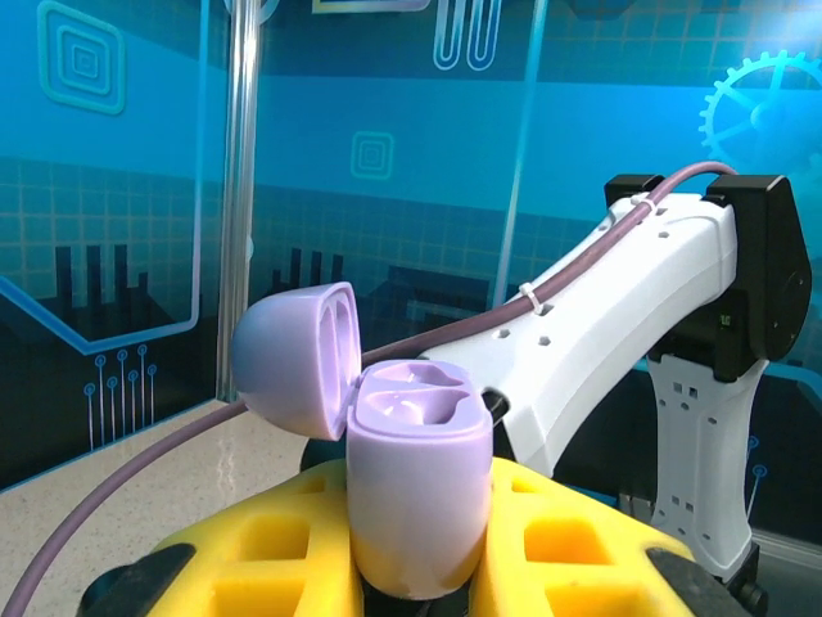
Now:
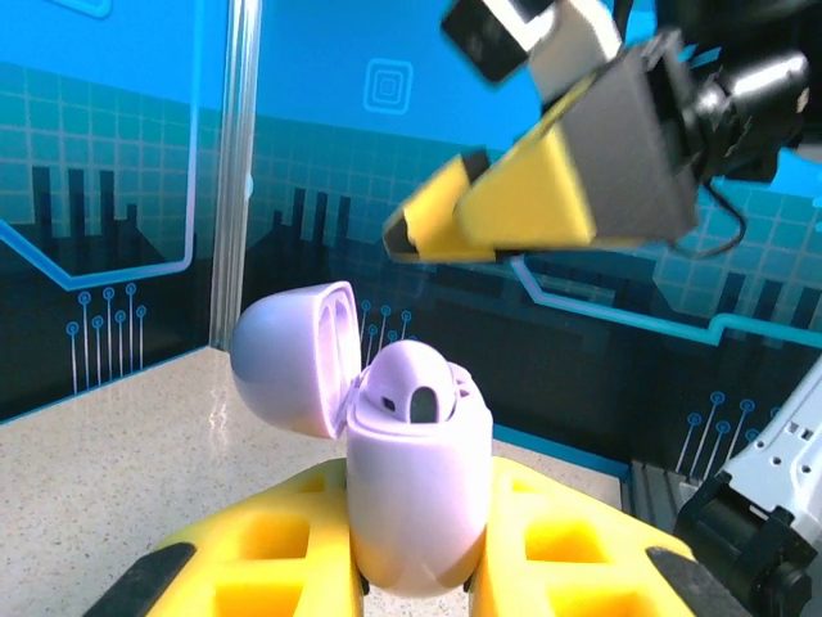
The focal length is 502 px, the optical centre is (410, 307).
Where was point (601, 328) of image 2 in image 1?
hidden
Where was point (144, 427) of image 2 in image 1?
[155, 479]
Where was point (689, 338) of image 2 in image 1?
hidden
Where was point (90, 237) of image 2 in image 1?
[106, 305]
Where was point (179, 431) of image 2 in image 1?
[188, 482]
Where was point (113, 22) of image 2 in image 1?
[126, 116]
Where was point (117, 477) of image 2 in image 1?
[131, 527]
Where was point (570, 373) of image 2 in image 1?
hidden
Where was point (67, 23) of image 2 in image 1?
[87, 122]
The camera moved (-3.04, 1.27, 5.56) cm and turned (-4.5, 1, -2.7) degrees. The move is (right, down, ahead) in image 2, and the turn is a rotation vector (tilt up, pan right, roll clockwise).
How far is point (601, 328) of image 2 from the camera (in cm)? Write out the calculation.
Match in image 1: hidden, so can't triangulate
Estimated depth ≈ 71.4 cm
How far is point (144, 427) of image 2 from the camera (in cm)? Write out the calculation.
Match in image 1: (155, 479)
Lens distortion: small
Without the rotation = (155, 479) rotated by (4.5, -1, 2.7) degrees = (143, 425)
Parallax in y = 425 − 427 = -2 px, too small to triangulate
Estimated depth ≈ 62.1 cm
